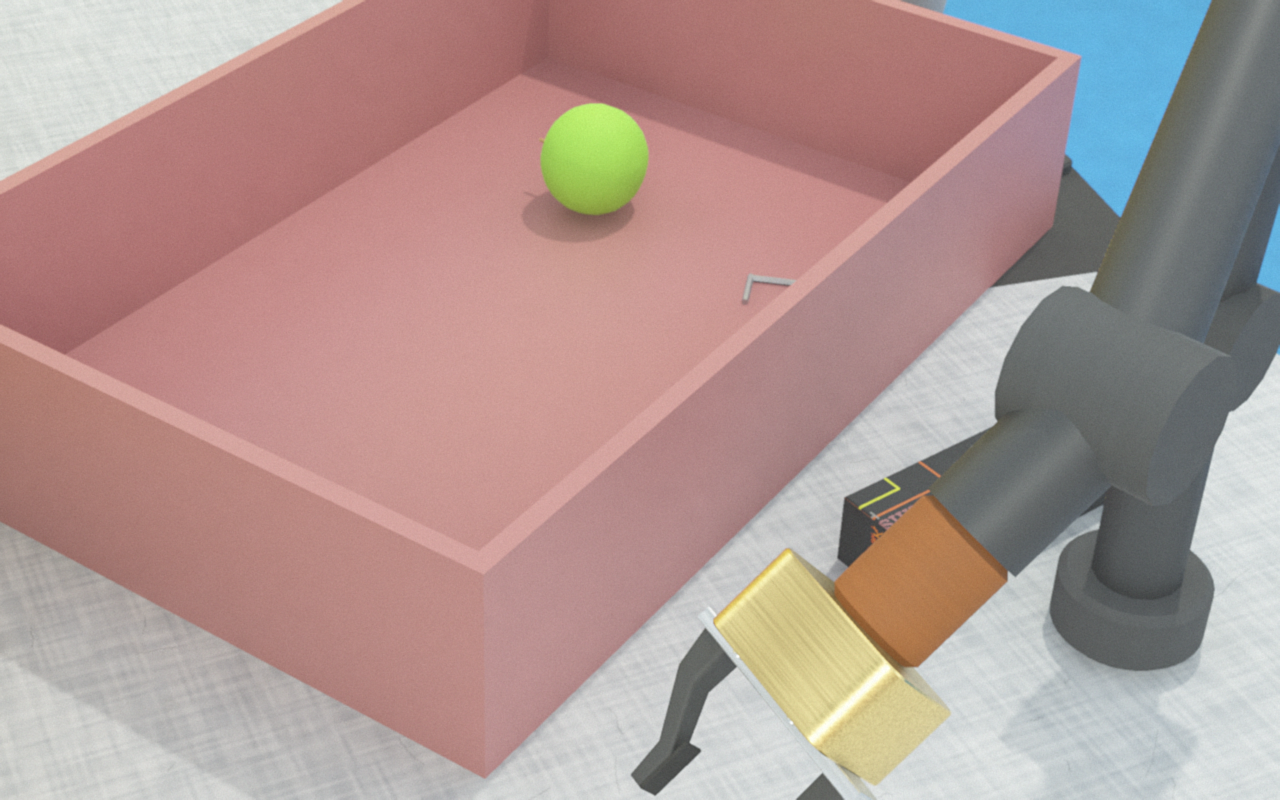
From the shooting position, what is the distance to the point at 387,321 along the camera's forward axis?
4.133 ft

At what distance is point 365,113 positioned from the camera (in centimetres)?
138.1

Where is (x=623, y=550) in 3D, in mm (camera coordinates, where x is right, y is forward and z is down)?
(-8, 1008, 70)

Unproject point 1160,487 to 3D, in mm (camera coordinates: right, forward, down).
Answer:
(179, 744, 30)

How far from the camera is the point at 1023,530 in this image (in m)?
0.747

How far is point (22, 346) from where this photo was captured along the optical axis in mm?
1022

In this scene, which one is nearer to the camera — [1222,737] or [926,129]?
[1222,737]

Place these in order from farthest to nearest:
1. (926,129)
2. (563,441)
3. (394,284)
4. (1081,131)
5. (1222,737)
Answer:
(1081,131) → (926,129) → (394,284) → (563,441) → (1222,737)

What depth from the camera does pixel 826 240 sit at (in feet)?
4.434

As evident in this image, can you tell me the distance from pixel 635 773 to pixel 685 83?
77.8cm

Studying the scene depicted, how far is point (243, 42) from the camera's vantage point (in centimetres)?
155.0

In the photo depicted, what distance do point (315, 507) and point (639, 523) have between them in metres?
0.157

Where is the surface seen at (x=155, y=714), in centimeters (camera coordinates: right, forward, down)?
(-22.3, 99.5, 14.5)

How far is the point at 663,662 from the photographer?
3.400ft

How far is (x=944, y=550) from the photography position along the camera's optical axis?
0.748 metres

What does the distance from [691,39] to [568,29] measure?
4.09 inches

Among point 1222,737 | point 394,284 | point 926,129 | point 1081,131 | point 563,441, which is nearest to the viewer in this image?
point 1222,737

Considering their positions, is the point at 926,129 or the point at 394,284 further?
the point at 926,129

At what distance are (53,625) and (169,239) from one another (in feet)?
0.981

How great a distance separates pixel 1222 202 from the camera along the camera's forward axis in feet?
2.559

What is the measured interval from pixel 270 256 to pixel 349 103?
0.119 meters

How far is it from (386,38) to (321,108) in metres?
0.068

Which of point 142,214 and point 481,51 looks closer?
point 142,214
